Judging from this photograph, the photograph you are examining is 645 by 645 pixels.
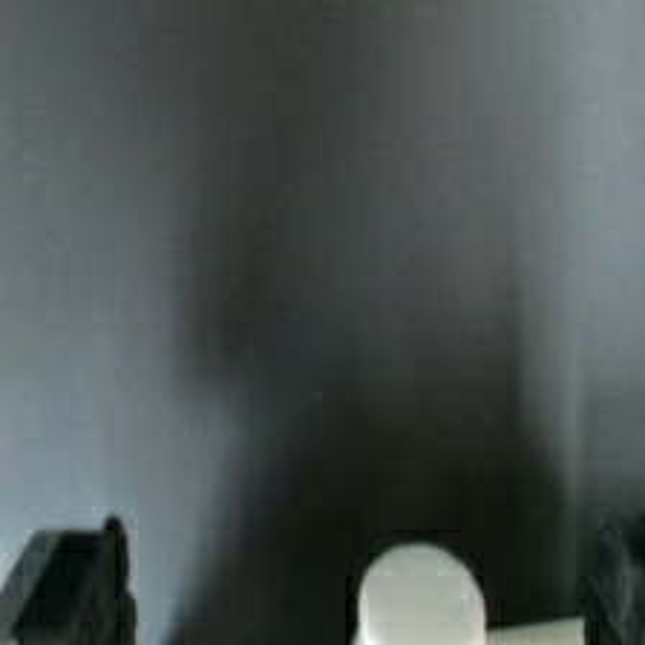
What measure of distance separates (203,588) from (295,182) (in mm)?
57

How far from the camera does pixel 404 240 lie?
0.097m

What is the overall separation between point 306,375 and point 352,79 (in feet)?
0.120

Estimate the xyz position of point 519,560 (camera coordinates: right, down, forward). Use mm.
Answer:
(45, 32, 107)

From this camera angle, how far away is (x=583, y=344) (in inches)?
3.95

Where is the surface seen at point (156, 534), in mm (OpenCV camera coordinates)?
(-39, 28, 104)

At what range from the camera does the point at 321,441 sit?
0.336ft

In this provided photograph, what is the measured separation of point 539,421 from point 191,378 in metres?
0.078

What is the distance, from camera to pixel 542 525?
0.106 meters

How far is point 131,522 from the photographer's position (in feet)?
0.341

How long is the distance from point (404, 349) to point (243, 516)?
0.139 feet

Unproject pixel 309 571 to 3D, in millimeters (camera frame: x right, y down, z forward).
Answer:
(-4, 33, 106)

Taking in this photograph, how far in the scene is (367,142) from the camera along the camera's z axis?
0.094m

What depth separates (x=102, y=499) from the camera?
103mm

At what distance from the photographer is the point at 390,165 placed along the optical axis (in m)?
0.095

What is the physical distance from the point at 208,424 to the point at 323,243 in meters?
0.034

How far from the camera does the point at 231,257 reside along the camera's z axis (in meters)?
0.097

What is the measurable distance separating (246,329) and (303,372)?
14mm
